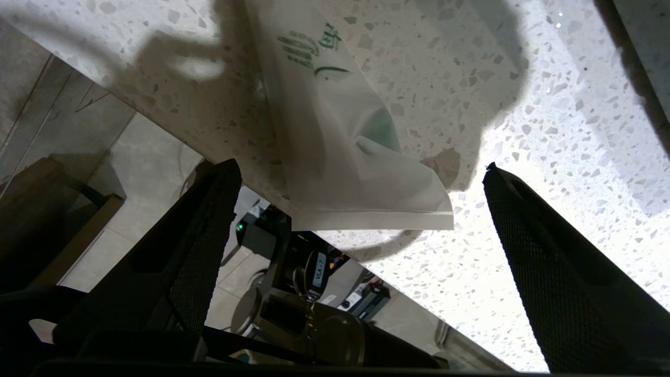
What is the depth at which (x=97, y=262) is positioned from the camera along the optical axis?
129.5 cm

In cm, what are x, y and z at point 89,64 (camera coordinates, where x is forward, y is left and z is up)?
(11.5, 8.3, 4.3)

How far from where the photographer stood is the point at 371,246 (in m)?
0.166

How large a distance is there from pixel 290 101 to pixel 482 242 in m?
0.121

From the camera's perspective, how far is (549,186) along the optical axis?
15.1cm

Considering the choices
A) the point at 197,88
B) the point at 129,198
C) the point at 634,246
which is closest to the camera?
the point at 197,88

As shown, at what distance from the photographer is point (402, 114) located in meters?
0.134

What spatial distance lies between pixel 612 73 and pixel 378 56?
0.087 m

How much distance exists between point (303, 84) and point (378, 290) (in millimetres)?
1450

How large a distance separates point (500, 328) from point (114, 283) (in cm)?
20.8

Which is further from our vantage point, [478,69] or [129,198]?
[129,198]

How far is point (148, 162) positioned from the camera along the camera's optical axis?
3.631ft

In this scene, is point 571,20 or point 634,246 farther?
point 634,246

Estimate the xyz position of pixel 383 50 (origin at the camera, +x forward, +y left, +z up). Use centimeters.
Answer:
(12.1, -1.7, 5.0)

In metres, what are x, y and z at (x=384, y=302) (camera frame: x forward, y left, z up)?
(1.486, -0.216, -0.485)

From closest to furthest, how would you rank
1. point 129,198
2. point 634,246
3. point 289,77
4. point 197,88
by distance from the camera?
point 289,77, point 197,88, point 634,246, point 129,198

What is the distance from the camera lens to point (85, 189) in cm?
112.0

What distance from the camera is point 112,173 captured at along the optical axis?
1.116 meters

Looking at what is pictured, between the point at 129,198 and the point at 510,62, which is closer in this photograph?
the point at 510,62

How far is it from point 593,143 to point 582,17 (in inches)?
2.05

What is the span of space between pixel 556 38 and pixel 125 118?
1140mm

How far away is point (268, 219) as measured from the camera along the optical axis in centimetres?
107.1

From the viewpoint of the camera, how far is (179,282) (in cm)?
7.9
